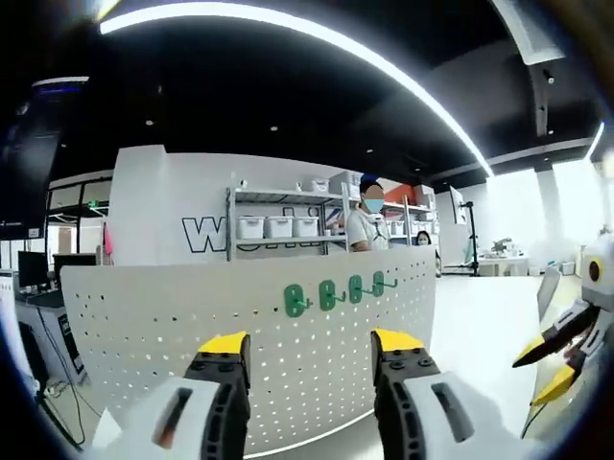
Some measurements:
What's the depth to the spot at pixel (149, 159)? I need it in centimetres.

197.4 cm

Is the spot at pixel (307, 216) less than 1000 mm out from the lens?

no

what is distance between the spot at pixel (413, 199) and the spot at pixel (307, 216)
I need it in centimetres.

291.9 cm

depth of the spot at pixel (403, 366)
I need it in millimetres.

68 mm

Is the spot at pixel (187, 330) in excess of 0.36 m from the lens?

no

